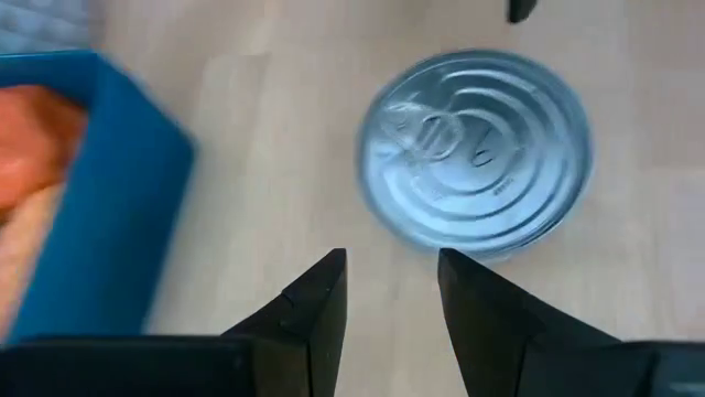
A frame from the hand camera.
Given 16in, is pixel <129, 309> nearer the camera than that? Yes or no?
Yes

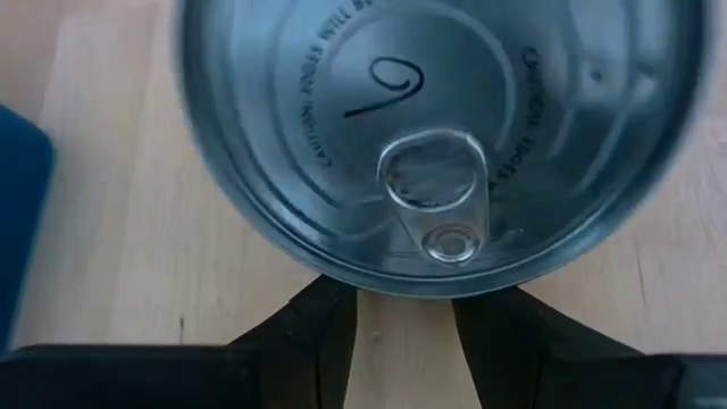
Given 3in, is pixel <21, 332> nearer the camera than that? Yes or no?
No

